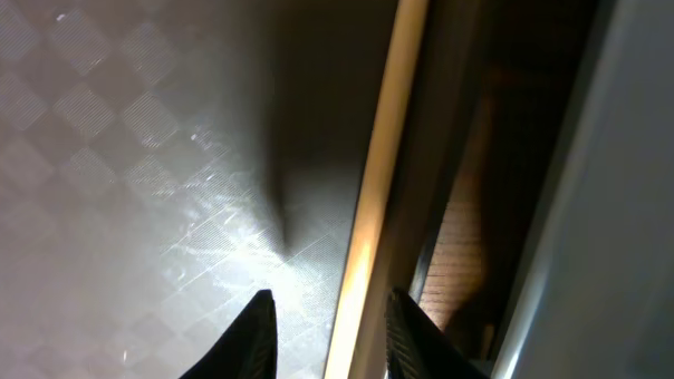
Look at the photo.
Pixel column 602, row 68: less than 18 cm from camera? Yes
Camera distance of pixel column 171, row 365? About 12.5 cm
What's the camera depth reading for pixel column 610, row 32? About 9.3 cm
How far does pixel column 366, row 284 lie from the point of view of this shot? About 11.3 cm
